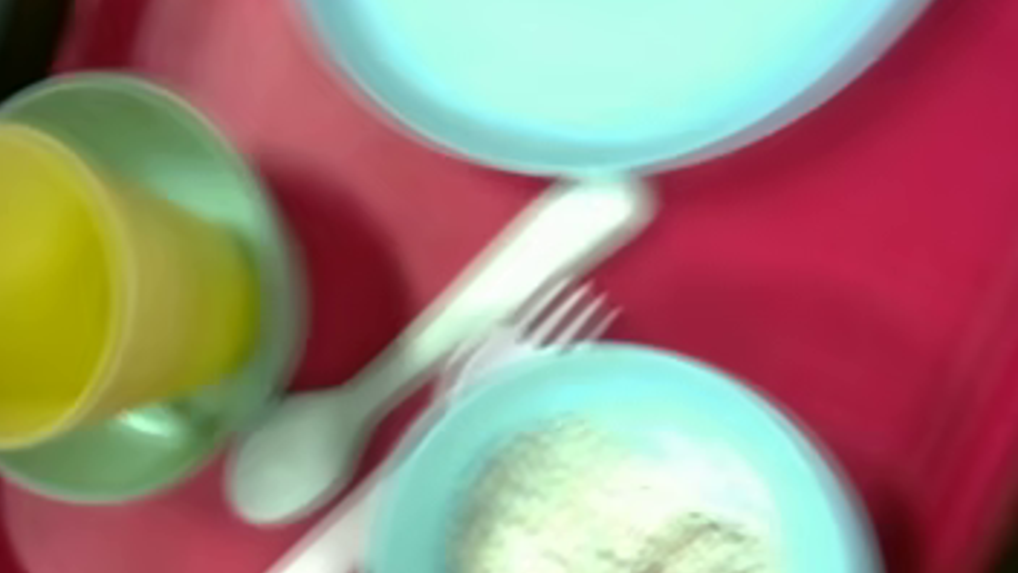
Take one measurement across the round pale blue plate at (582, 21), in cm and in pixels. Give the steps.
Actual size ≈ 15.5 cm
Opposite edges: (313, 24), (906, 24)
Size in the image = 906 - 313 = 593 px
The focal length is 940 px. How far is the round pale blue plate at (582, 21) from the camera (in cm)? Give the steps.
Distance = focal length × actual size / size in the image = 940 × 15.5 / 593 = 24.6 cm
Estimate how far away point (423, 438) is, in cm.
24.9
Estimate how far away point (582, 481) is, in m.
0.255
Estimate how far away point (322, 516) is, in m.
0.293
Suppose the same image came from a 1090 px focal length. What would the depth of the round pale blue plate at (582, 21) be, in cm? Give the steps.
Distance = focal length × actual size / size in the image = 1090 × 15.5 / 593 = 28.5 cm
